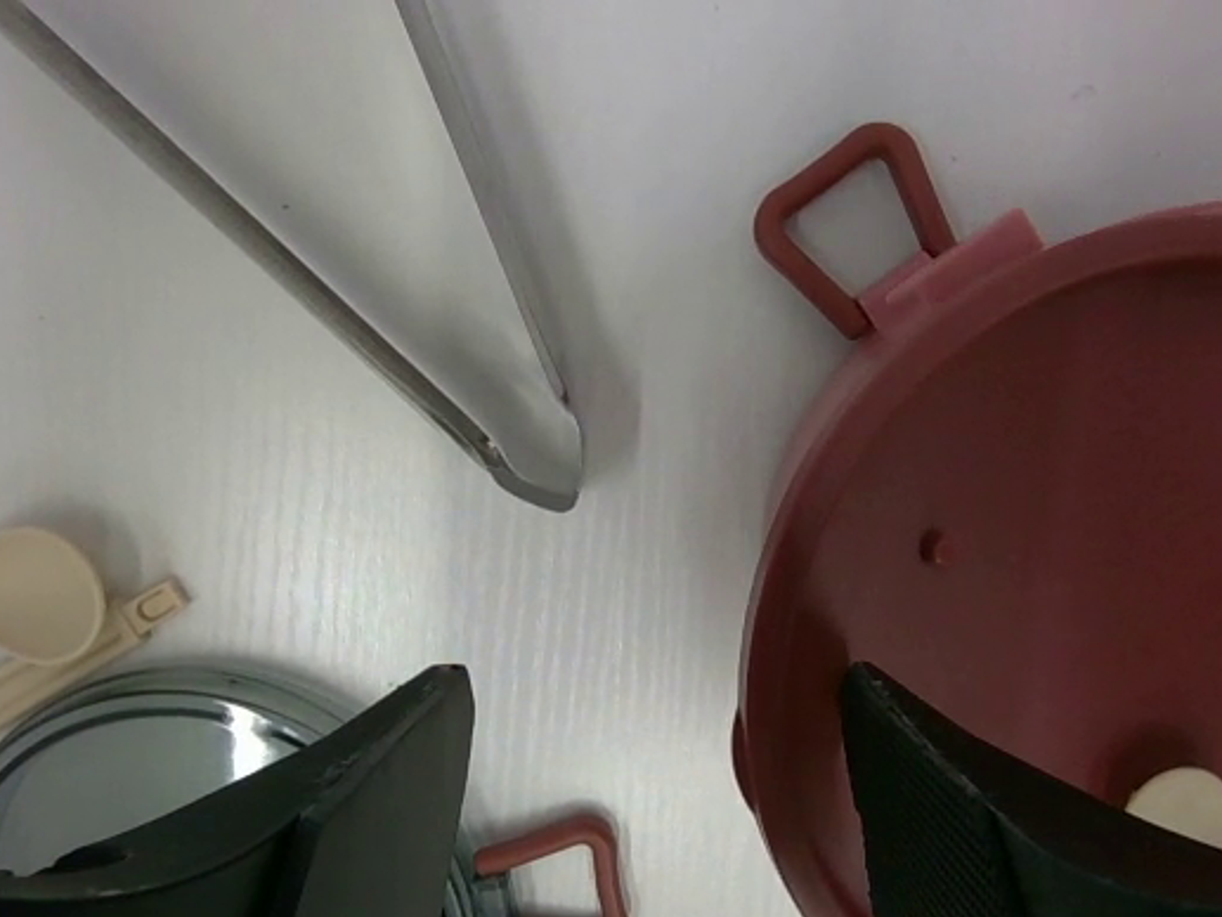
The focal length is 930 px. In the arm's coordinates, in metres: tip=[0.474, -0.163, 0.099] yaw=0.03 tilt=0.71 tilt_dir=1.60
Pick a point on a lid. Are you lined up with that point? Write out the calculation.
Lid: at (135, 745)
Spot straight below the gripper: (653, 594)
Error right in the picture ≈ -0.129 m
Error up in the picture ≈ -0.035 m
Picture right, in the arm's axes = (cos(yaw), sin(yaw)) = (cos(0.03), sin(0.03)) = (1.000, 0.030)
Picture up, in the arm's axes = (-sin(yaw), cos(yaw)) = (-0.030, 1.000)
Move = error right · picture right + error up · picture up = -0.129 · (1.000, 0.030) + (-0.035) · (-0.030, 1.000) = (-0.128, -0.039) m
Goal = tip + move = (0.474, -0.163) + (-0.128, -0.039) = (0.346, -0.202) m
Length of the move = √((-0.128)² + (-0.039)²) = 0.134 m
Lined up (within 0.02 m)? 0.134 ≥ 0.02, so no
